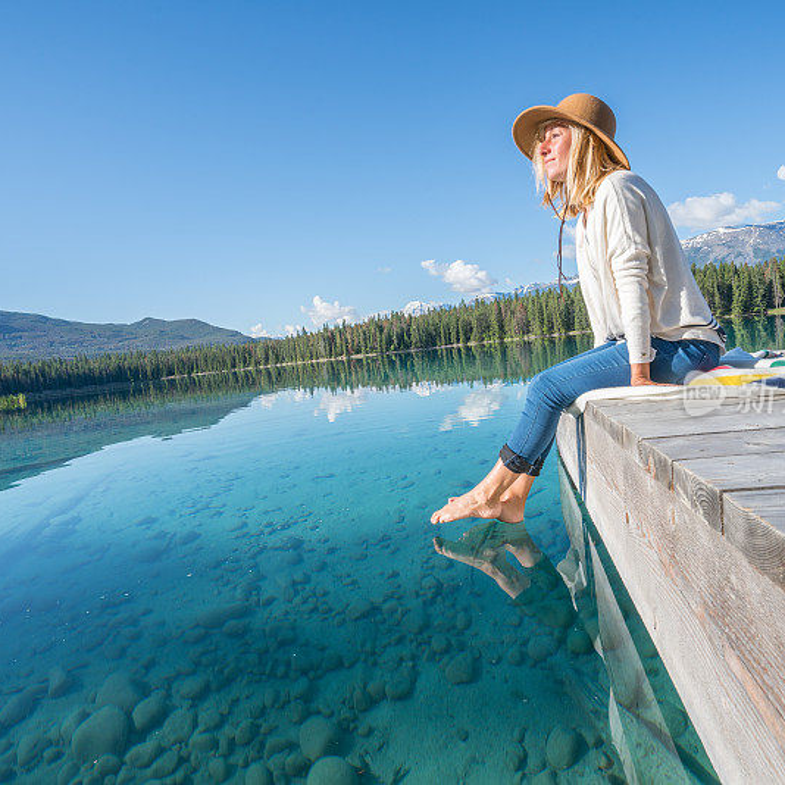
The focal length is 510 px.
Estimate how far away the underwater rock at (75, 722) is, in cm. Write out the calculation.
Edges: (86, 707), (63, 742)
Real span ≈ 22.5 cm
Apparent span = √((86 − 63)² + (742 − 707)²) = 42 px
Distance = focal length × real span / apparent span = 510 × 22.5 / 42 = 273.2 cm
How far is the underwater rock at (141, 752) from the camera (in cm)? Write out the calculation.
Edges: (126, 764), (161, 744)
Real span ≈ 19.2 cm
Apparent span = √((161 − 126)² + (764 − 744)²) = 40 px
Distance = focal length × real span / apparent span = 510 × 19.2 / 40 = 244.8 cm
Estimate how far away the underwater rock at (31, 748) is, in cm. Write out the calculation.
Edges: (38, 733), (20, 768)
Real span ≈ 19.8 cm
Apparent span = √((38 − 20)² + (768 − 733)²) = 39 px
Distance = focal length × real span / apparent span = 510 × 19.8 / 39 = 258.9 cm
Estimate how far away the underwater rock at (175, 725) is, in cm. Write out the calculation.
Edges: (177, 710), (177, 743)
Real span ≈ 17.1 cm
Apparent span = 743 − 710 = 33 px
Distance = focal length × real span / apparent span = 510 × 17.1 / 33 = 264.3 cm
